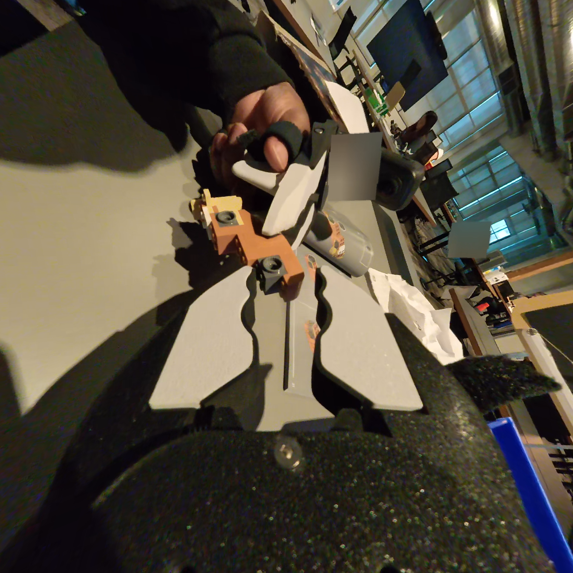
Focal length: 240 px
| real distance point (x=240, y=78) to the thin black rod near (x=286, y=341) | 10 in. |
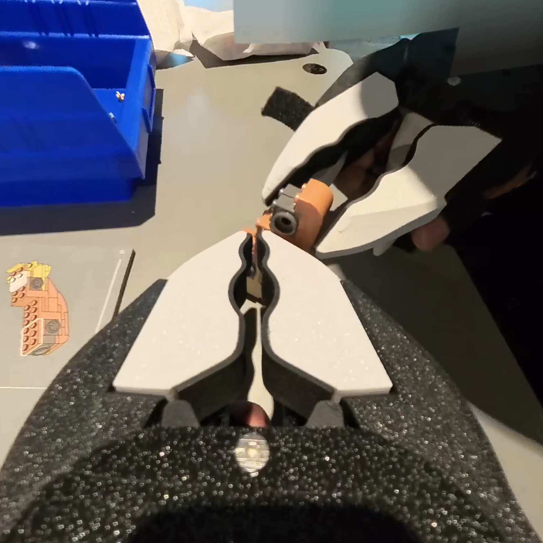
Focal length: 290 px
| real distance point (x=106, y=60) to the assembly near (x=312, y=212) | 13 in. |
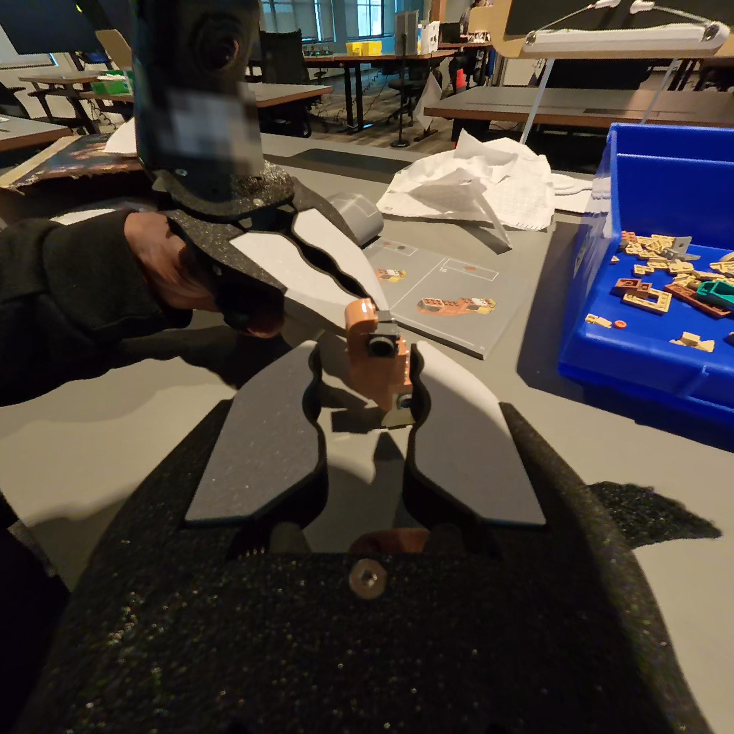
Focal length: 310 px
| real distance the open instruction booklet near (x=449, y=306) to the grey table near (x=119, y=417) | 11 in. |
